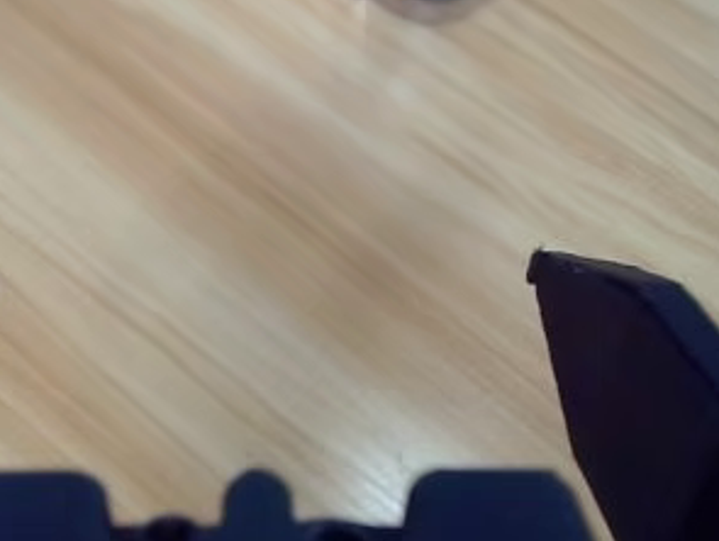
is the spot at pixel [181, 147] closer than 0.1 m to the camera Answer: no
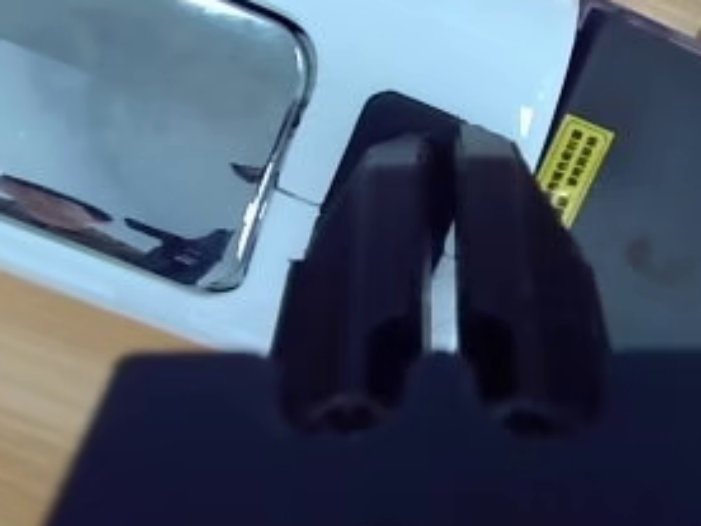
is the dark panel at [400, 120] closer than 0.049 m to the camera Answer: no
